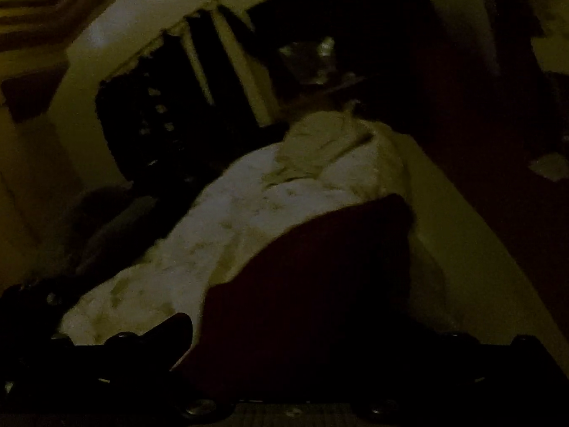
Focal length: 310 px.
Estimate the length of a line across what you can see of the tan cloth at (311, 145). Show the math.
Actual span ~ 26.8 cm
Opposite edges: (265, 180), (352, 116)
Span in the image = sqrt((352 - 265)**2 + (180 - 116)**2) = 108 px
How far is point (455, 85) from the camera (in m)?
1.364
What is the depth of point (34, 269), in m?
0.614
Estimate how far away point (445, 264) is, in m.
0.383
